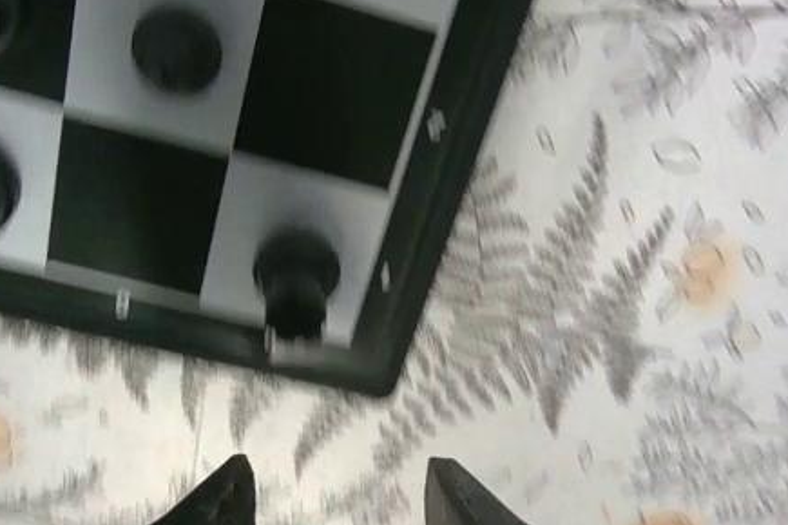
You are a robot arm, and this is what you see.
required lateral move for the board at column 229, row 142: left
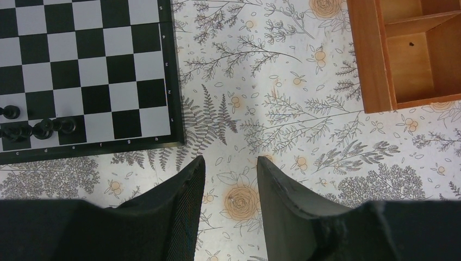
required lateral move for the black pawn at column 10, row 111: left
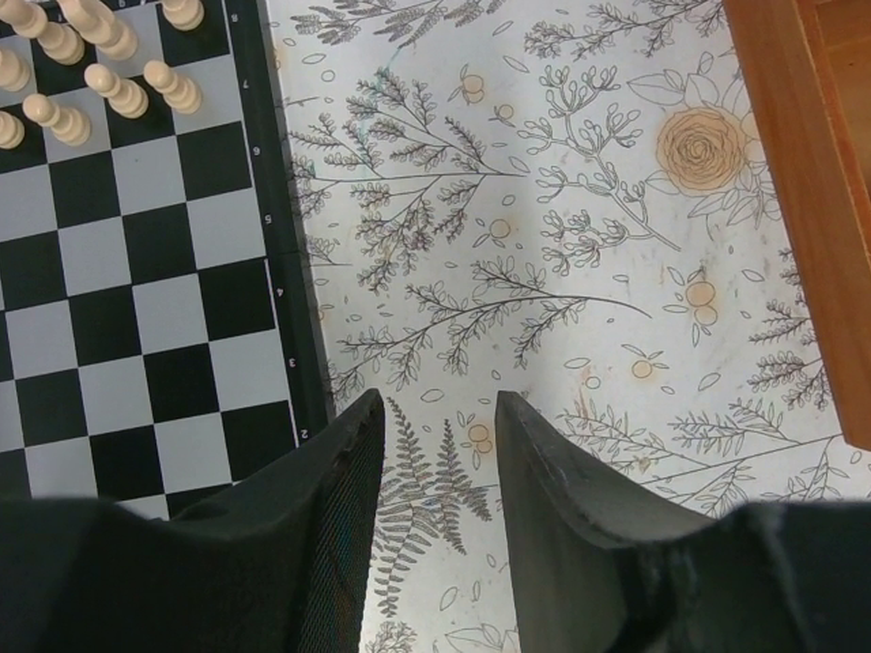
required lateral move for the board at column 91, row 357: left
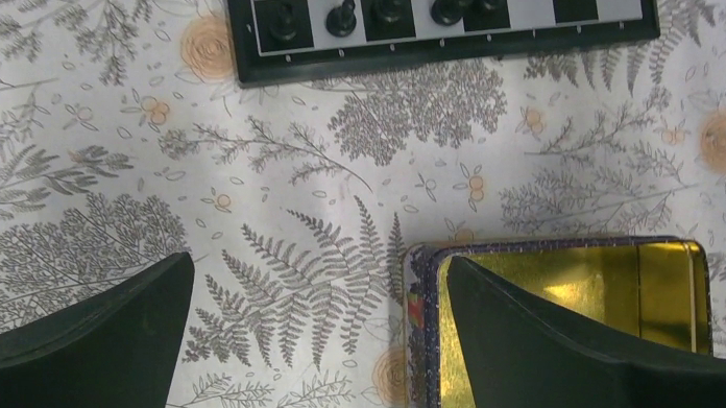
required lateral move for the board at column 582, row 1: right
